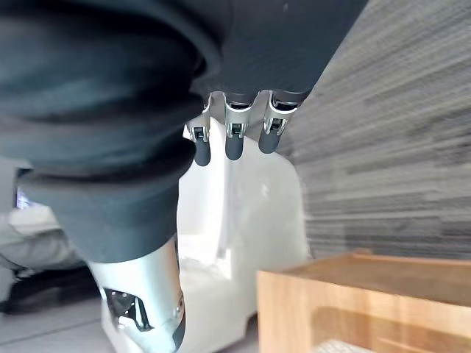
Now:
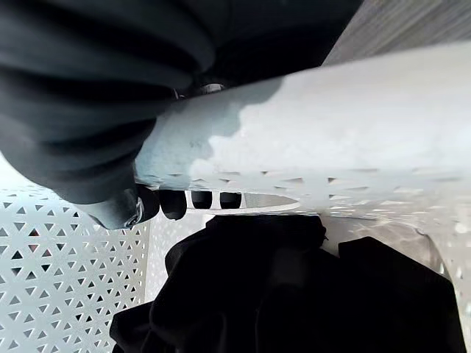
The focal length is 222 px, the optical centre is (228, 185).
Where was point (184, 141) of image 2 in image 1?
moved
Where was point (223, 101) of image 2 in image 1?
moved
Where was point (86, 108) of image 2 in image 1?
on the gripper
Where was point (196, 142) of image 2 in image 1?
moved
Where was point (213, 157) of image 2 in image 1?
moved
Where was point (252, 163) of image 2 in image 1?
moved
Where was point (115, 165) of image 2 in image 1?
on the gripper
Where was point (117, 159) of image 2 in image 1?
on the gripper
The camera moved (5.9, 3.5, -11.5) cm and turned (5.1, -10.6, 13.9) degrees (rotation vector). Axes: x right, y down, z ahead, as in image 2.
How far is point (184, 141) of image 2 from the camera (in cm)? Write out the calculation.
Same point in image 1: it moved, so can't triangulate
Depth by eye ≈ 6.4 cm
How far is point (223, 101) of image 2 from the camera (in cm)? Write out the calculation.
Same point in image 1: it moved, so can't triangulate
Depth by eye ≈ 5.8 cm
